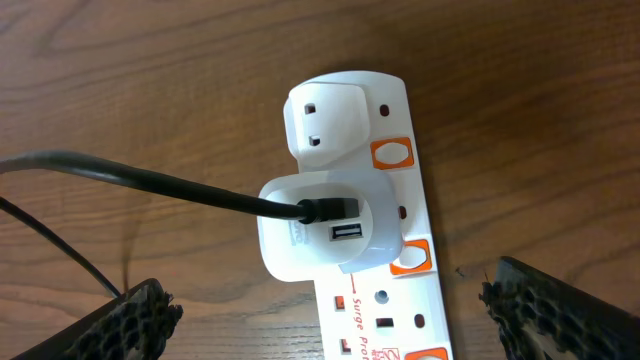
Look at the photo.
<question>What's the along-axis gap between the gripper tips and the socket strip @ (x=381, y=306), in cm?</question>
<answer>5.1</answer>
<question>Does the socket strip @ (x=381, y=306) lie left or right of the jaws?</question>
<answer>right</answer>
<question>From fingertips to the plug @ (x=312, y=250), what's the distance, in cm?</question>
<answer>4.8</answer>
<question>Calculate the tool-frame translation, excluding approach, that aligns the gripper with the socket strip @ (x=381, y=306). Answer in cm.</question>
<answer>3.2 right and 5.6 down</answer>
